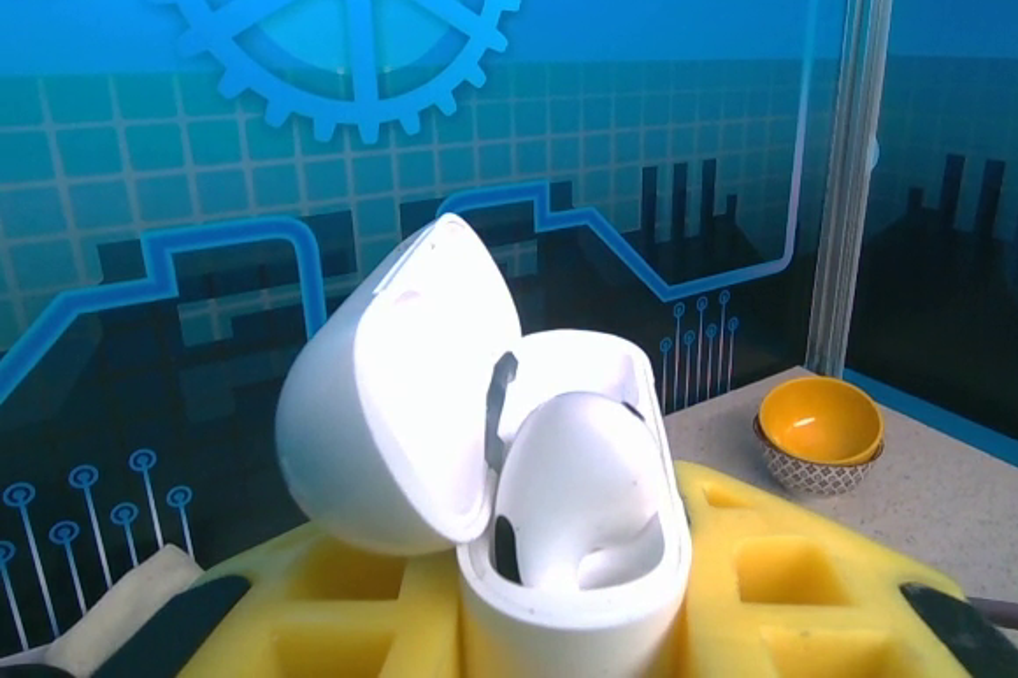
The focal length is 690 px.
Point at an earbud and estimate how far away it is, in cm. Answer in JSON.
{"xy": [580, 524], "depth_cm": 5.8}
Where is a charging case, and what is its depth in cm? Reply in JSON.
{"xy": [383, 396], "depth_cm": 5.1}
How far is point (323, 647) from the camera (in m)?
0.06
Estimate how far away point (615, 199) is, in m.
0.70
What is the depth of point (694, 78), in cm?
71.7
